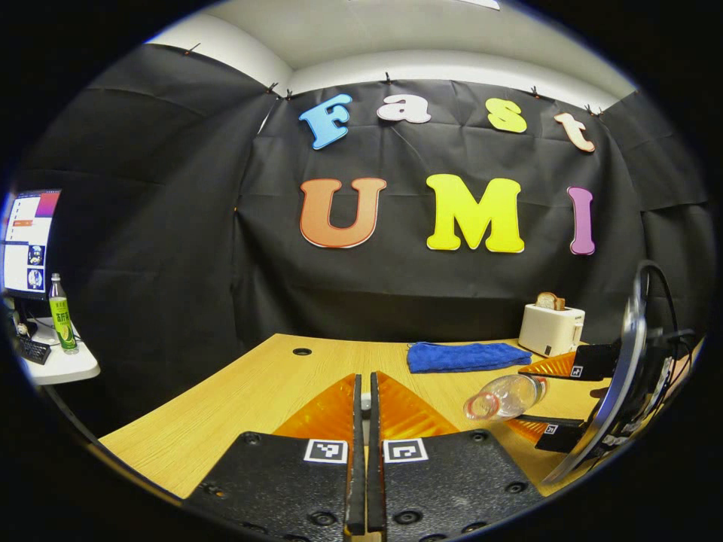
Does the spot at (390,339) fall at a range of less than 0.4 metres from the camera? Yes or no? No.
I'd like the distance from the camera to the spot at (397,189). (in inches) 29.0 inches.
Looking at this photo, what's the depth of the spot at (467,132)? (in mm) 681 millimetres.
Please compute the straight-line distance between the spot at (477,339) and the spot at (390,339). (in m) 0.282 metres.
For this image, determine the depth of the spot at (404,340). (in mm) 694 millimetres.
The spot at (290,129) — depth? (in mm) 832 millimetres.
